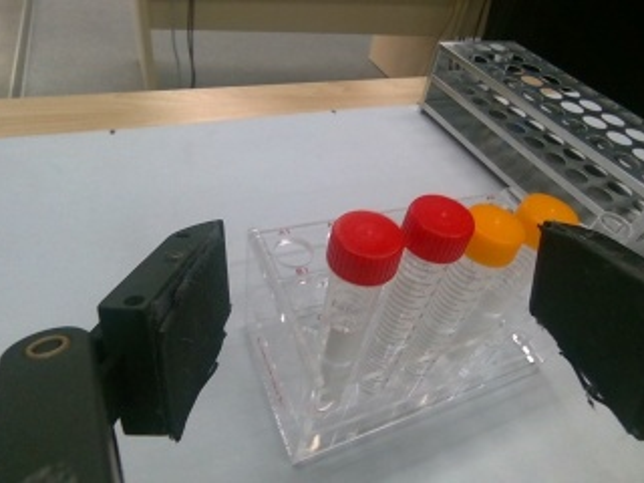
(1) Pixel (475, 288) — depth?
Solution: 0.152 m
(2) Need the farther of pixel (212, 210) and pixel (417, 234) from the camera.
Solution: pixel (212, 210)
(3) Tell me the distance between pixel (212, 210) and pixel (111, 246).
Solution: 0.068 m
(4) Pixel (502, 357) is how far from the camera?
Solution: 0.240 m
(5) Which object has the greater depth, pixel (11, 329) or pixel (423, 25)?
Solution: pixel (423, 25)
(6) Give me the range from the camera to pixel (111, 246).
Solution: 0.269 m
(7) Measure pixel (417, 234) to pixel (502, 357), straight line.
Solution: 0.150 m
